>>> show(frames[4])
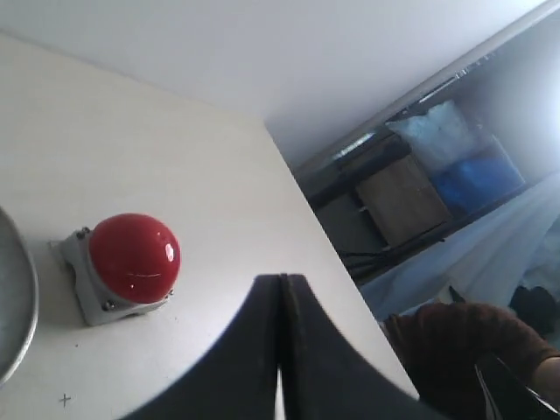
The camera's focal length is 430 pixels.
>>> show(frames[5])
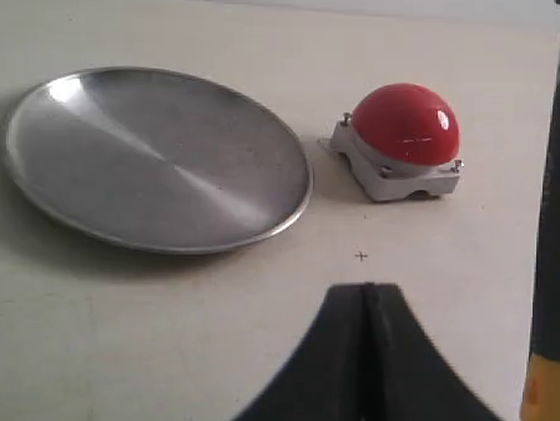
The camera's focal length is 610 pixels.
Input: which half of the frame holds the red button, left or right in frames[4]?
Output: Left
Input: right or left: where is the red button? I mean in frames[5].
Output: Right
